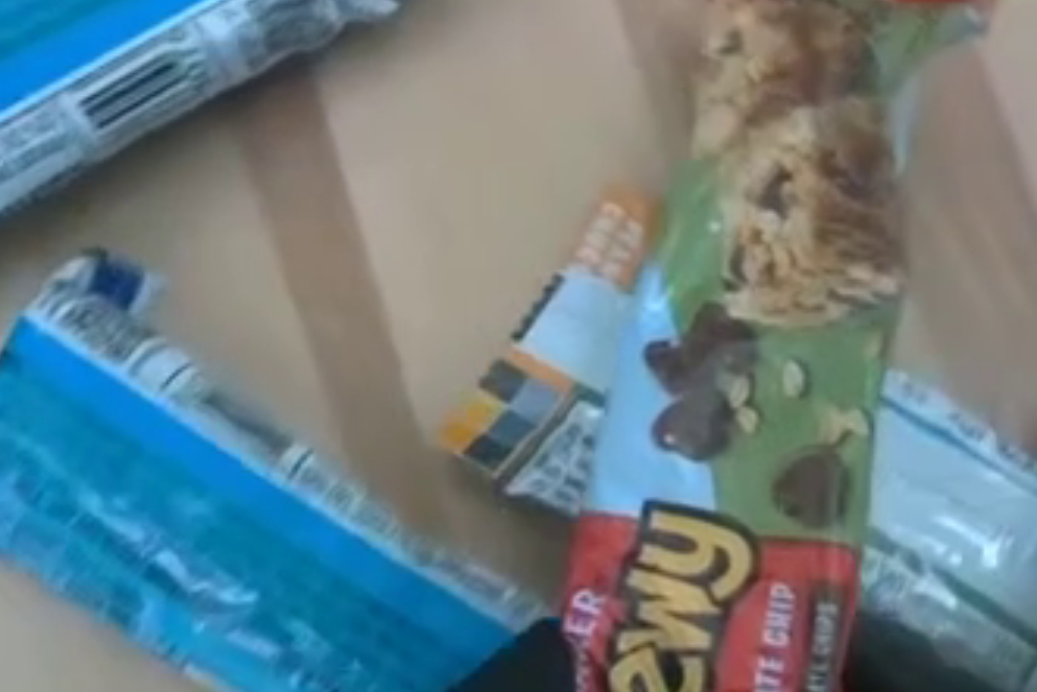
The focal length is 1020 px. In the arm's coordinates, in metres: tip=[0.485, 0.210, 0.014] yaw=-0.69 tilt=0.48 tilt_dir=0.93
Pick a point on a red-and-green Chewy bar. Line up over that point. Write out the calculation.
Red-and-green Chewy bar: pixel (737, 480)
Going straight down, the gripper lands at: (708, 658)
Gap right in the image ≈ 0.002 m
Gap up in the image ≈ 0.018 m
Image right, in the arm's axes = (cos(yaw), sin(yaw)) = (cos(-0.69), sin(-0.69)) = (0.771, -0.637)
Image up, in the arm's axes = (-sin(yaw), cos(yaw)) = (0.637, 0.771)
Move = gap right × image right + gap up × image up = 0.002 × (0.771, -0.637) + 0.018 × (0.637, 0.771) = (0.013, 0.013) m
Goal = tip + move = (0.485, 0.210) + (0.013, 0.013) = (0.498, 0.223) m
Distance to move = √(0.013² + 0.013²) = 0.018 m
Lined up to begin with (within 0.02 m)? 0.018 < 0.02, so yes
